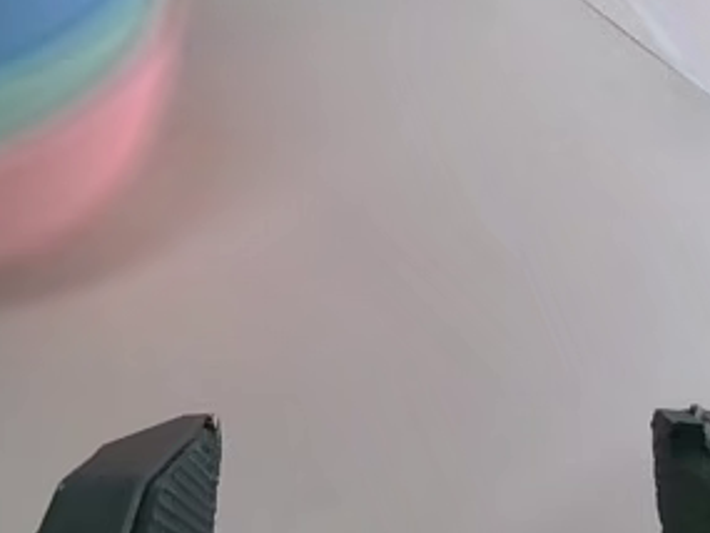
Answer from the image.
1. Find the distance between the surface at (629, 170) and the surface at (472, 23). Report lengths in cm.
About 8.4 cm.
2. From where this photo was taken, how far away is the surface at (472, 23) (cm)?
About 35.7 cm.
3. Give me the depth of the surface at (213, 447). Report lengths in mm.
About 99 mm.
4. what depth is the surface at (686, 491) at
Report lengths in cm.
About 9.1 cm.
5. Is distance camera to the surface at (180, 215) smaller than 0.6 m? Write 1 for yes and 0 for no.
1
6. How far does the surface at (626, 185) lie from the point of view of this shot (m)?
About 0.308 m.
